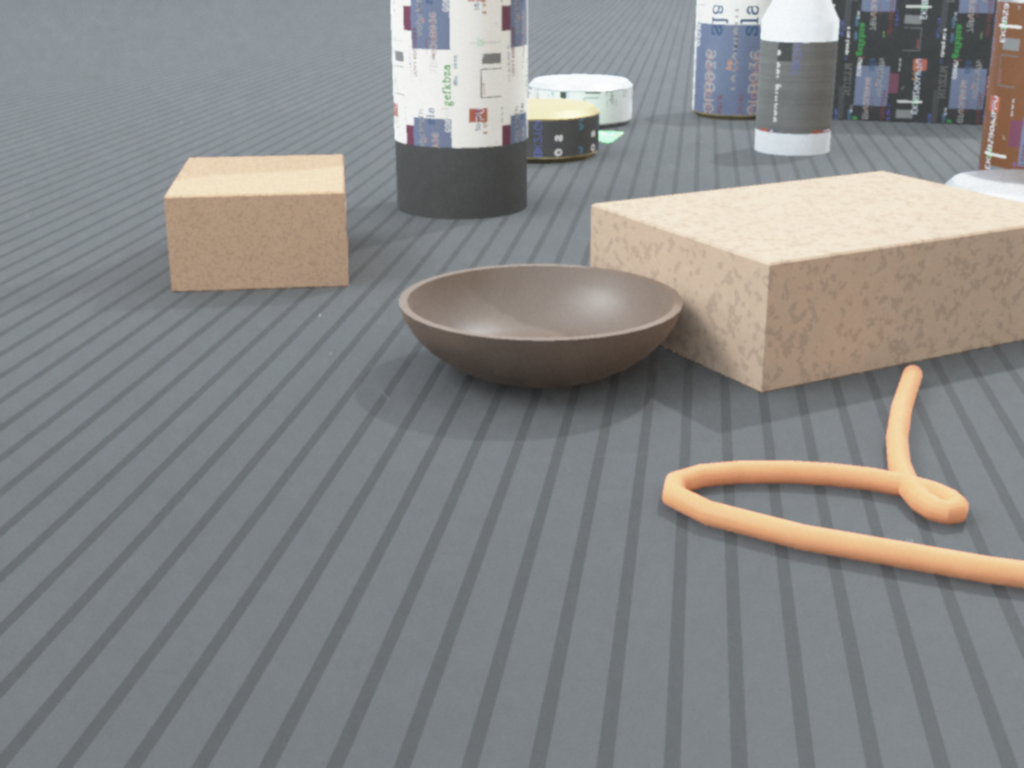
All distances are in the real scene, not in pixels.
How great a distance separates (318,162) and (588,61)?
981mm

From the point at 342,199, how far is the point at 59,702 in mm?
343

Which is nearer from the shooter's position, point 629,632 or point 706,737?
point 706,737

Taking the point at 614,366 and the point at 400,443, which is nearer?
the point at 400,443

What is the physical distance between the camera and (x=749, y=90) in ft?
3.594

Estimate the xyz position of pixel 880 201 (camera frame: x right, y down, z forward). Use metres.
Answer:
(0.153, -0.076, 0.548)

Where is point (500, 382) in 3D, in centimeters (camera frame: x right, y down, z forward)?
(-0.4, -0.1, 46.3)

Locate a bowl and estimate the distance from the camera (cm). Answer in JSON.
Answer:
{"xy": [540, 315], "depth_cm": 52.5}

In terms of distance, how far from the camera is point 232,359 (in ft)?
1.650

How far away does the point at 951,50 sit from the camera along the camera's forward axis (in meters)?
1.068

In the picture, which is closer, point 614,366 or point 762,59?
point 614,366

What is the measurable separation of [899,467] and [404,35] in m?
0.432

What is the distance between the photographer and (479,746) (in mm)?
266

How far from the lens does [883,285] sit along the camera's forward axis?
47.8 cm

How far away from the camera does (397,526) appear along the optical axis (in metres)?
0.363

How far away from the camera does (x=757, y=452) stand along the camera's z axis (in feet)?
1.357

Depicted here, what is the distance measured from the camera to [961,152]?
0.952 metres

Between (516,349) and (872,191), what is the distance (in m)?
0.214
